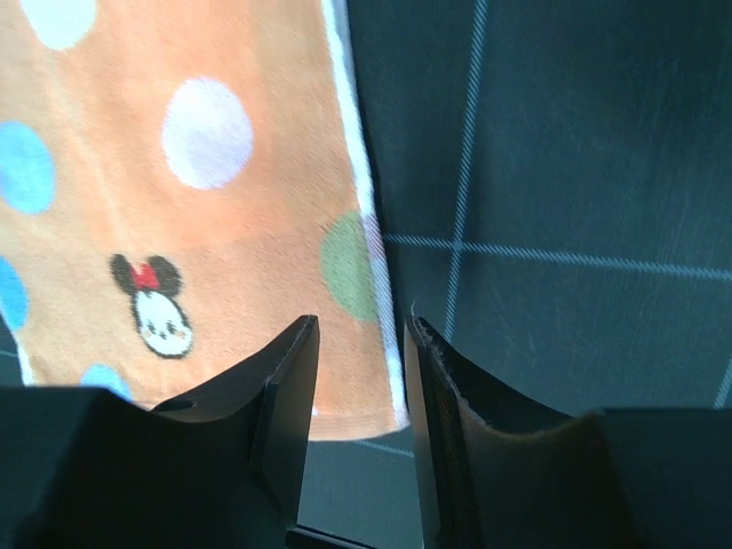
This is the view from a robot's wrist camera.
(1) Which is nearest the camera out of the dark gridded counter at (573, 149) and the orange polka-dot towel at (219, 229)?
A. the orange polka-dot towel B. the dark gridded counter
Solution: B. the dark gridded counter
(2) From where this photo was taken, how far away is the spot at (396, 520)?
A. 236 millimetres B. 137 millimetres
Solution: A. 236 millimetres
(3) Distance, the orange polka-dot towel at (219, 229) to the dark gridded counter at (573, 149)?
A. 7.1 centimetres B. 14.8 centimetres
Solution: B. 14.8 centimetres
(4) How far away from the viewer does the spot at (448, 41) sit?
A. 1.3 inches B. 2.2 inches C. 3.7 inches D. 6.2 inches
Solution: D. 6.2 inches
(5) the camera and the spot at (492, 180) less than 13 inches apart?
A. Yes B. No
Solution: A. Yes
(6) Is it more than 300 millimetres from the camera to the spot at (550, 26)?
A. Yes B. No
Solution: B. No
